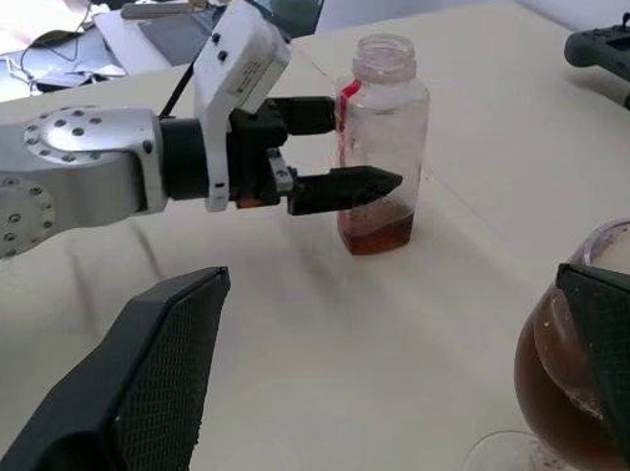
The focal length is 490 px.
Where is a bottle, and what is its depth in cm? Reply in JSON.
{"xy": [383, 104], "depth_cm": 30.7}
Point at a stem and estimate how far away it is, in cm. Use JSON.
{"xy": [542, 465], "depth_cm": 26.8}
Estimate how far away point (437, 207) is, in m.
0.43
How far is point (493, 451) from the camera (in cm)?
27.7
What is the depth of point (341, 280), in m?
0.37
